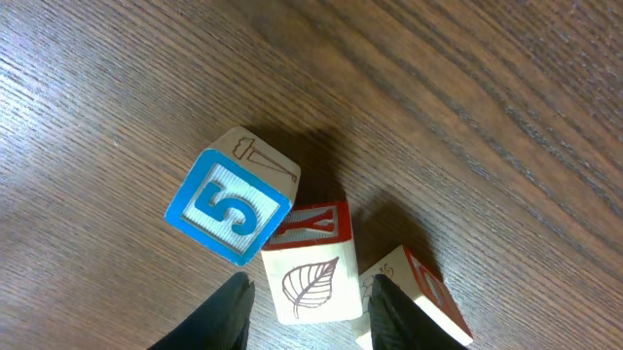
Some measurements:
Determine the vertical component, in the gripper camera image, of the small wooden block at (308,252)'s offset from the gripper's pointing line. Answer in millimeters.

up: 8 millimeters

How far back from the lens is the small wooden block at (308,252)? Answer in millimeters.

98 millimeters

